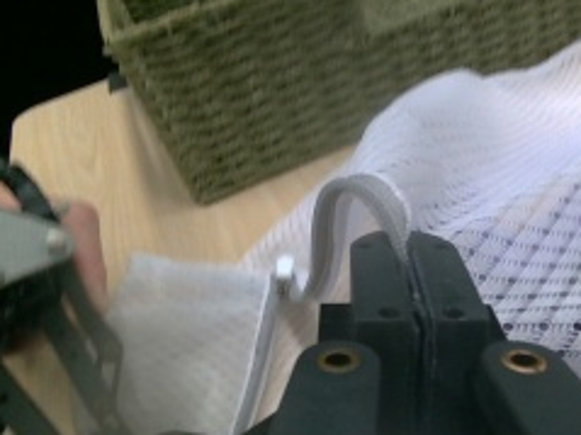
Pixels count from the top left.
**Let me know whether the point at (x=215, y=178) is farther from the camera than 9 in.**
yep

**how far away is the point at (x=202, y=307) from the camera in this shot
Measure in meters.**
0.296 m

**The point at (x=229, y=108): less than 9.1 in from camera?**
nope

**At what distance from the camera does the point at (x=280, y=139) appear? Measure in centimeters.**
36.1 cm

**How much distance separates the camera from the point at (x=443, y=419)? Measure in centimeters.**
7.8 cm

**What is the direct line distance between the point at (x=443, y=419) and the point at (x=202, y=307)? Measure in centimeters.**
23.0 cm

